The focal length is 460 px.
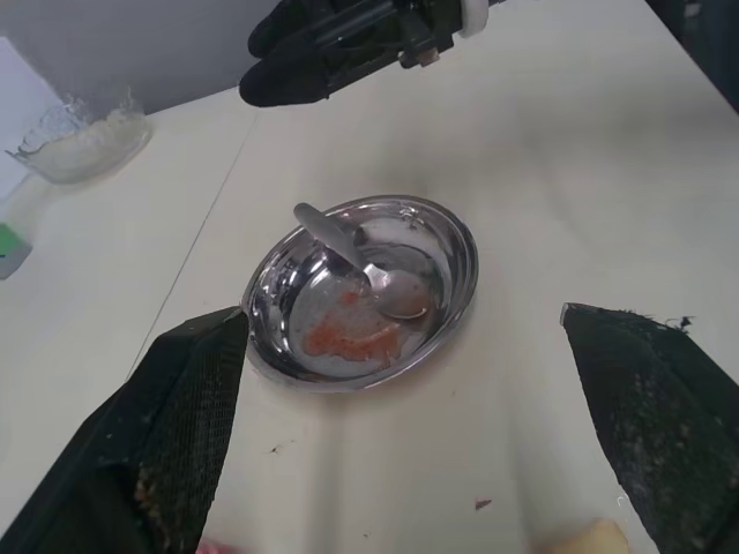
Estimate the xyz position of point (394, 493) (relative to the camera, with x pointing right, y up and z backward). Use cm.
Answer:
(1.1, -9.2, -19.8)

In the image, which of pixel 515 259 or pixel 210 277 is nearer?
pixel 515 259

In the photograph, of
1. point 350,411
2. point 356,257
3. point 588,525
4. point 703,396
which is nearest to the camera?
point 703,396

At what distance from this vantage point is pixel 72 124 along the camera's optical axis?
2.150ft

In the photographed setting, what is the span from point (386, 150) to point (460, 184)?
0.300ft

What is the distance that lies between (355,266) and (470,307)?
0.080 meters

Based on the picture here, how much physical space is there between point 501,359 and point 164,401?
0.183m

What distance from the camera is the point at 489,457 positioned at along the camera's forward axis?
193 mm

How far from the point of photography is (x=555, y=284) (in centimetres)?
23.7

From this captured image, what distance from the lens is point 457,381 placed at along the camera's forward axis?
0.723 feet

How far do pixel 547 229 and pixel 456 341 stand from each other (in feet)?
0.296

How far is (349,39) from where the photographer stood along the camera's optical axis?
0.193m

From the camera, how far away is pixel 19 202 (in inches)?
23.80

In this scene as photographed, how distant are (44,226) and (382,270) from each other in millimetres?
459

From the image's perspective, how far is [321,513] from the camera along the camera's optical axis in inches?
7.98

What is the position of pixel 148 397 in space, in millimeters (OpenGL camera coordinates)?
(-31, -16, -63)

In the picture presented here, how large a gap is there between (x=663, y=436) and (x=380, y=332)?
0.624ft

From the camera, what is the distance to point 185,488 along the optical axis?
6.7 centimetres

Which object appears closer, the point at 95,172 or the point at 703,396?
the point at 703,396

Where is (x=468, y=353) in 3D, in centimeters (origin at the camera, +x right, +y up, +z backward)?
(4.9, -3.6, -22.8)

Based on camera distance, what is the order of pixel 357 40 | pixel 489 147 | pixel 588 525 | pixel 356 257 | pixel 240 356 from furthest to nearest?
1. pixel 489 147
2. pixel 356 257
3. pixel 357 40
4. pixel 588 525
5. pixel 240 356

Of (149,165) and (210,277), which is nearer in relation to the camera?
(210,277)

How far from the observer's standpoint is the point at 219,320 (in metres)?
0.085
